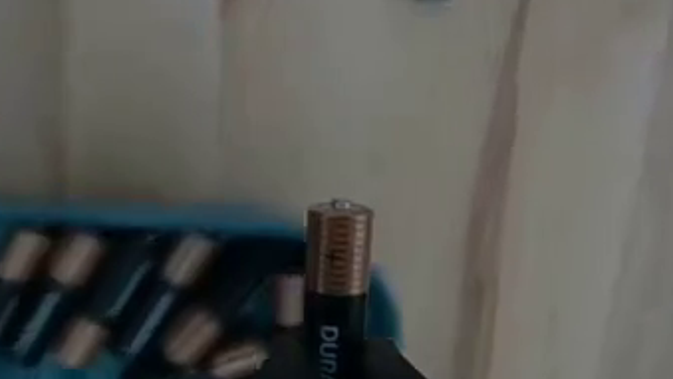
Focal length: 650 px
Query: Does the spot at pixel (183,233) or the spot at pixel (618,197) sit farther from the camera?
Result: The more distant is the spot at pixel (618,197).
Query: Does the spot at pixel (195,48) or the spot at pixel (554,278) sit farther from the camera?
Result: The more distant is the spot at pixel (554,278).
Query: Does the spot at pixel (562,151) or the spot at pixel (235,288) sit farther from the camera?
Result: The more distant is the spot at pixel (562,151).
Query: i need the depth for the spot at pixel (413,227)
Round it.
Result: Close to 22 cm.
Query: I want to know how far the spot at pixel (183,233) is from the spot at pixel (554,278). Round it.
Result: Looks like 13 cm.
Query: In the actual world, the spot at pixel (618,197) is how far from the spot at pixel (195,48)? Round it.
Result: Around 15 cm, point to point.
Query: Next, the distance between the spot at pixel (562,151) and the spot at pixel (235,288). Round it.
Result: My estimate is 11 cm.
